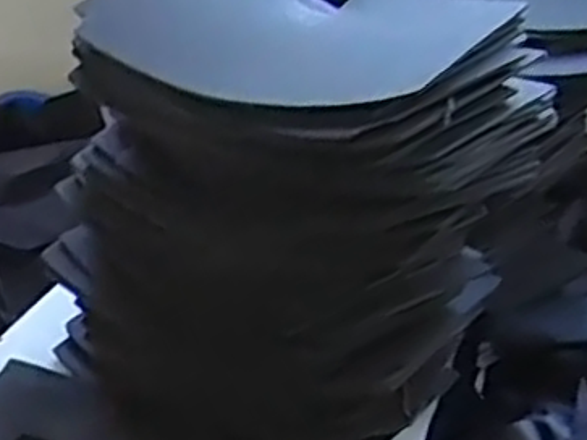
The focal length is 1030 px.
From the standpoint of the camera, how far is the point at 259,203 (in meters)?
0.62

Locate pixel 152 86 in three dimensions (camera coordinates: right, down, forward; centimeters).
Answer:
(-8.4, -8.0, 61.5)

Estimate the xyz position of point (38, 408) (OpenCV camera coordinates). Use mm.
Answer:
(-180, 133, 707)

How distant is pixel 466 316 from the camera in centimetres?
75.4

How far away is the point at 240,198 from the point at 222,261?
0.05 m

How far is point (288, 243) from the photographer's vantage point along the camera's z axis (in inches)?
24.75

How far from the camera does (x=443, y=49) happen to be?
591mm

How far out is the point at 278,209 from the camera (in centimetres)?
61.6

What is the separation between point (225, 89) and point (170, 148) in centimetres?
6.0

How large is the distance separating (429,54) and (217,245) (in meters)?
0.17

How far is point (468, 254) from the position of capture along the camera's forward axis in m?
0.72

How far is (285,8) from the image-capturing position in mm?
668

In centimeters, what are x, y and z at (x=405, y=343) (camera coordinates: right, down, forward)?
(7.2, 8.1, 68.2)

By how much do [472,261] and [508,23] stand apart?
181mm

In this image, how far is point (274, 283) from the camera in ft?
2.12

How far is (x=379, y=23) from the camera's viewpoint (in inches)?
25.24
